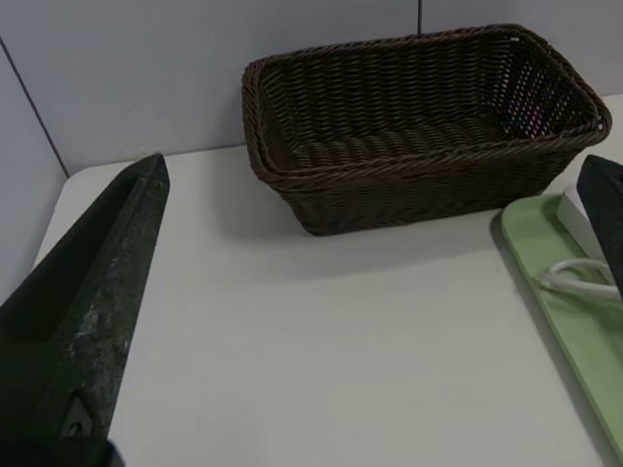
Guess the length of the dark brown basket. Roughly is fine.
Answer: I'd guess 30 cm.
